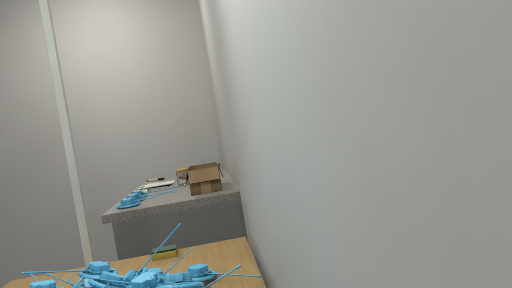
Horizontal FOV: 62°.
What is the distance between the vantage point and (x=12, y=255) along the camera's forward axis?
3.203 metres

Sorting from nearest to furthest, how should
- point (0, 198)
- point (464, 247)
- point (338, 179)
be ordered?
point (464, 247) < point (338, 179) < point (0, 198)

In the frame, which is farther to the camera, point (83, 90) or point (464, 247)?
point (83, 90)

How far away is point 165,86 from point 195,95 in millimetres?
241

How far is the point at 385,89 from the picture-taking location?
27.4 cm

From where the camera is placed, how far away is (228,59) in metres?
1.419

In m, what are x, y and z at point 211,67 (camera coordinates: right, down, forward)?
(-0.298, -0.512, 2.851)

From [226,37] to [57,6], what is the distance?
2419mm

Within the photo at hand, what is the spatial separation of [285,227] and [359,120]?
48.8 cm

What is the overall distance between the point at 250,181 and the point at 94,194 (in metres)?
2.293

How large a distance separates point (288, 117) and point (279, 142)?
0.111 m

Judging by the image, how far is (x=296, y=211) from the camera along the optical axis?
650 mm

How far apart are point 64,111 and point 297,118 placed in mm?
1284

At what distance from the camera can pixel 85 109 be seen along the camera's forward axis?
324.5 cm

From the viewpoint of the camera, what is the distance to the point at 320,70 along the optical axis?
1.340 ft

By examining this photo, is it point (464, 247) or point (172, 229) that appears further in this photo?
point (172, 229)

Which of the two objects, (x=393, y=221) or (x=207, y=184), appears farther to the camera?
(x=207, y=184)

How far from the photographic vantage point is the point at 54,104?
10.556 feet

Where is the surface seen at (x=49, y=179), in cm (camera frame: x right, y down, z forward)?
(-156.3, 26.9, 322.4)

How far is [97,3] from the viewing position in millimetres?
3240

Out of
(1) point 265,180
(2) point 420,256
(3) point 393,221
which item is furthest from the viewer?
(1) point 265,180

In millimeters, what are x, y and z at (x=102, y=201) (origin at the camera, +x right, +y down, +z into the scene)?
(-1180, 442, 3274)

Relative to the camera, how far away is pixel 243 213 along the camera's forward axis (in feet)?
6.464
